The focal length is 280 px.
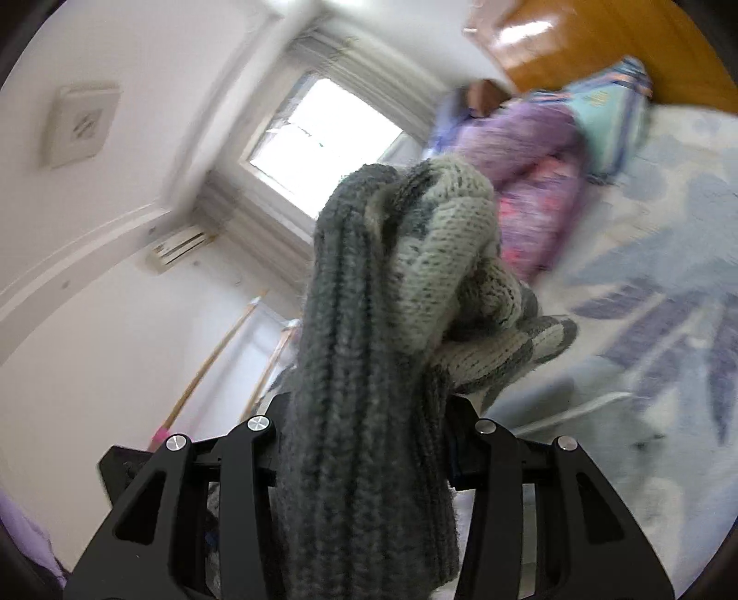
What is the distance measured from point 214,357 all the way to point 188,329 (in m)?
0.523

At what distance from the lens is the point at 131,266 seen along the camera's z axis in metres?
2.134

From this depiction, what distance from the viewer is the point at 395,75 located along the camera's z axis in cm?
215.2

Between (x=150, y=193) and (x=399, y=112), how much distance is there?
8.605ft

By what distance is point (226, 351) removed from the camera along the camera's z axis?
247.7cm

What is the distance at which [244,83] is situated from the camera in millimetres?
2057

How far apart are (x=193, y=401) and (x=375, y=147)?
9.884ft

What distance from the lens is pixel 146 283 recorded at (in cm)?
218.5

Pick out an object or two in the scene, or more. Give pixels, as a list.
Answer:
- ribbed hem (350, 369)
- window (322, 134)

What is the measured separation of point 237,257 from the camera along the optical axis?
10.873ft

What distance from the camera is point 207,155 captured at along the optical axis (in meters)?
2.506

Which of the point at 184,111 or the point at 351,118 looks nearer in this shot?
the point at 184,111

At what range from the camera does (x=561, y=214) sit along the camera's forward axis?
47.1 cm

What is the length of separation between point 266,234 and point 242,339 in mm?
1258

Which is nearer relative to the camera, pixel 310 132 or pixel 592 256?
pixel 592 256

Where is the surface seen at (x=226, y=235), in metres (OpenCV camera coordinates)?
(-1.787, -0.811, 3.157)

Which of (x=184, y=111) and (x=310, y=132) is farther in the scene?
(x=310, y=132)

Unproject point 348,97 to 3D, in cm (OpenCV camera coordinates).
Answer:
(-24.3, -217.0, 248.5)
